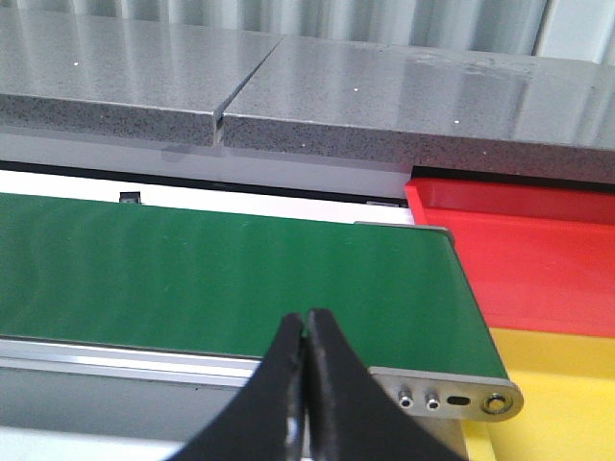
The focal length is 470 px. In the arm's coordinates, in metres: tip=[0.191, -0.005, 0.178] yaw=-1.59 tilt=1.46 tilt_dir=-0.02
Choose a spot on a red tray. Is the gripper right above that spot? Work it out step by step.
Red tray: pixel (534, 247)
Where the gripper would land: below the image
Gap right in the image ≈ 0.238 m
Gap up in the image ≈ 0.342 m
Image right, in the arm's axes = (cos(yaw), sin(yaw)) = (cos(-1.59), sin(-1.59)) = (-0.019, -1.000)
Image up, in the arm's axes = (-sin(yaw), cos(yaw)) = (1.000, -0.019)
Move = gap right × image right + gap up × image up = 0.238 × (-0.019, -1.000) + 0.342 × (1.000, -0.019) = (0.337, -0.244) m
New position = tip + move = (0.191, -0.005) + (0.337, -0.244) = (0.528, -0.249) m
Distance to move = √(0.337² + (-0.244)²) = 0.416 m
Lined up (within 0.02 m)? 0.416 ≥ 0.02, so no
